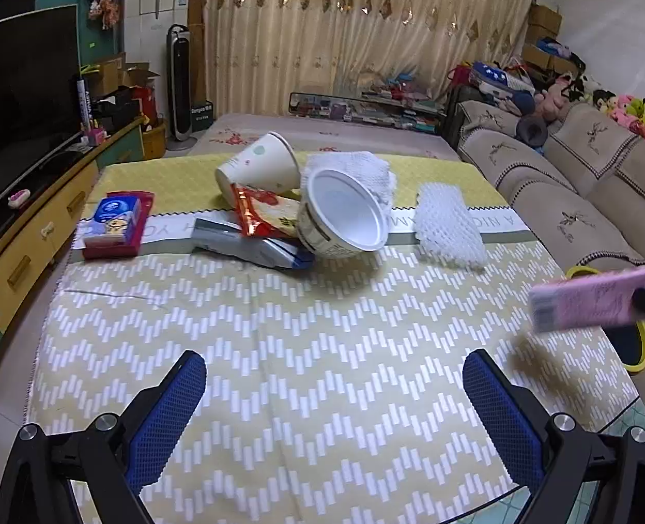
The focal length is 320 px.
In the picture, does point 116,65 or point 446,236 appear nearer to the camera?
point 446,236

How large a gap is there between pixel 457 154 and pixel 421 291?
2.141 m

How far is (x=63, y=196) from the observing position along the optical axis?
1.116 m

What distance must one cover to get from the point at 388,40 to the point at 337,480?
9.682 feet

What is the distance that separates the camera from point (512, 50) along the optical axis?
2004 millimetres

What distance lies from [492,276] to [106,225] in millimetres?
428

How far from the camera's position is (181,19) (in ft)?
5.470

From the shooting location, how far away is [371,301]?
0.283m

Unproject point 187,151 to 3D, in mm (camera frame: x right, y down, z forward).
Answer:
(-968, -795, 2037)

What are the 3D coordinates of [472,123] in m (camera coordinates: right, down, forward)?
(1.016, -0.953, 1.851)

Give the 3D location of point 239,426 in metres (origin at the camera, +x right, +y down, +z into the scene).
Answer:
(-0.056, 0.109, 0.187)

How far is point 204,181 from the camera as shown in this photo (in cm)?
38.5

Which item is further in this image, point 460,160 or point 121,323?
point 460,160

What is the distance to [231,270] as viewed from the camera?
29.1 centimetres

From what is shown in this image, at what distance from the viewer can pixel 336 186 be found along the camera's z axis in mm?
309

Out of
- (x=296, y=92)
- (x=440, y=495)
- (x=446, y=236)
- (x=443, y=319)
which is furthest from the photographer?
(x=296, y=92)

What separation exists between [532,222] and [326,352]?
1372 mm

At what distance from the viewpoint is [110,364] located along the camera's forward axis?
20.1 cm

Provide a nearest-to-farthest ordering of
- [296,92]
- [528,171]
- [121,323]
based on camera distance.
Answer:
[121,323] → [528,171] → [296,92]

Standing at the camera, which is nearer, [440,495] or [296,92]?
[440,495]

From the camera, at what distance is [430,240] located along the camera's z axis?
325 mm

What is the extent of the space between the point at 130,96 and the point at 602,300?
2.304 metres

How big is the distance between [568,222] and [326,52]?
235.5cm
